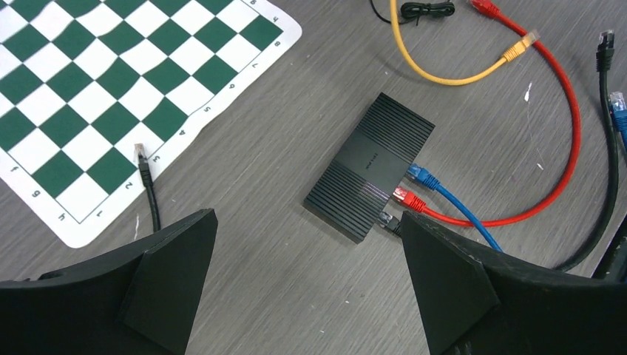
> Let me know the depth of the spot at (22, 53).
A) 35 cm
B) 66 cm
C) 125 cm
A) 35 cm
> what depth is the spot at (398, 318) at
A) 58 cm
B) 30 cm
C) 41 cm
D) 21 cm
B) 30 cm
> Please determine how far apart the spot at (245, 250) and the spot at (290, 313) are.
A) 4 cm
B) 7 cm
B) 7 cm
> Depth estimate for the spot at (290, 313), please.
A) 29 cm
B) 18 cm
A) 29 cm
